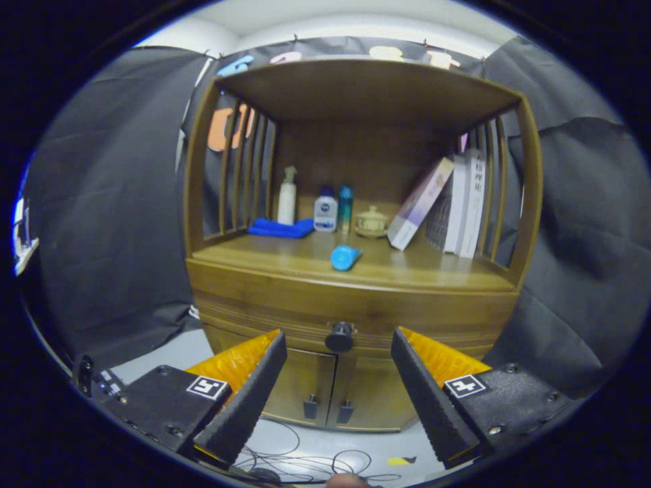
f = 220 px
How far into the scene is the blue cloth at (281, 228), counting from the camera (inches)? 19.5
Depth reading at the small jar at (371, 221) (inches)? 20.5
Tell me the distance between the blue tube at (345, 257) and the drawer at (348, 313). (in inches) 3.4
